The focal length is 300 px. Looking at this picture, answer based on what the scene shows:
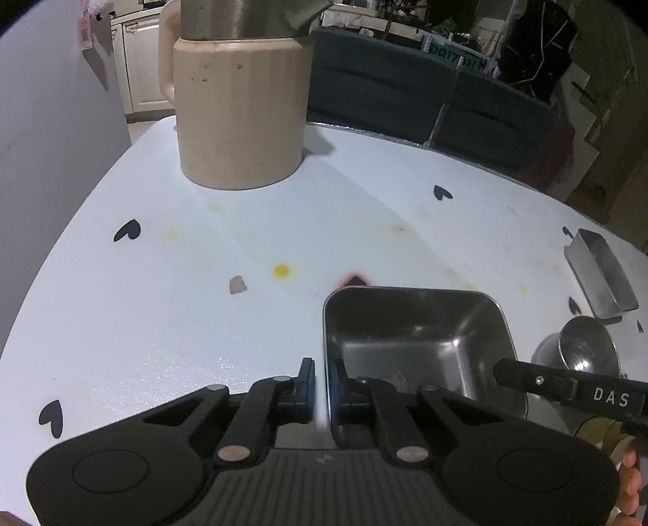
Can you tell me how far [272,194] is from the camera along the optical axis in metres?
0.29

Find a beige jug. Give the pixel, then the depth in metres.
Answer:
[239,110], 0.212 metres

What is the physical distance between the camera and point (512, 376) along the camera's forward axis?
0.513 feet

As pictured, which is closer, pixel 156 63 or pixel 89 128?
pixel 89 128

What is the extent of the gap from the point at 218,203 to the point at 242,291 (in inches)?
4.14

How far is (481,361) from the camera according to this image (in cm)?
19.7

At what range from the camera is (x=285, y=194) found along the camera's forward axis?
288 mm

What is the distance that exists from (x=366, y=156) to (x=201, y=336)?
0.29 metres

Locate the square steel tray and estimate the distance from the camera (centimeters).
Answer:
(416,336), 21.8 centimeters

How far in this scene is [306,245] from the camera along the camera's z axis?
0.838 feet

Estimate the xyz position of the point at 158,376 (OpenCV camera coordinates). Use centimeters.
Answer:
(-11.1, 5.4, 17.9)

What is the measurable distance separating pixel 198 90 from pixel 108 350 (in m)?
0.22

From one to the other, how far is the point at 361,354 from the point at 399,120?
70.2 centimetres

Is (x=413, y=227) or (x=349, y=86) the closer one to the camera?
(x=413, y=227)

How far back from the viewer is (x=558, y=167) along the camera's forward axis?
1.49m

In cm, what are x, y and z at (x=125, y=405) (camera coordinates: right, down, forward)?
(-13.3, 7.3, 16.3)

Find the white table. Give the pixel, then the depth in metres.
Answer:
(202,307), 0.211 metres

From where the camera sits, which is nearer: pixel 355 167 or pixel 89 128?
pixel 355 167

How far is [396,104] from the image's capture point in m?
0.64

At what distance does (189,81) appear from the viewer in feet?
0.62
